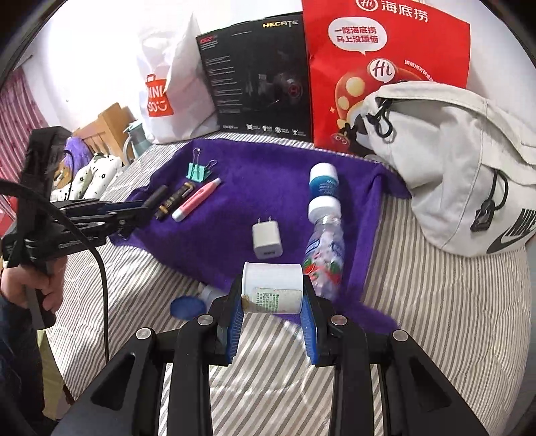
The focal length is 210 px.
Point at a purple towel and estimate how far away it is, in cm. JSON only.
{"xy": [265, 179], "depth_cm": 29.2}
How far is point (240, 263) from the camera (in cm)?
21.9
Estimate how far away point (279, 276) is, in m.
0.103
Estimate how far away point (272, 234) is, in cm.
20.4
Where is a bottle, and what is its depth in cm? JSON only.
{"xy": [322, 265], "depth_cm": 16.3}
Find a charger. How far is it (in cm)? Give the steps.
Pixel: (267, 238)
Opposite edges: (263, 222), (269, 258)
Span in the image = √((269 - 263)² + (258 - 222)²) = 36 px
Actual span ≈ 3.8 cm
Distance from the camera = focal length × actual span / span in the image = 210 × 3.8 / 36 = 22.2 cm
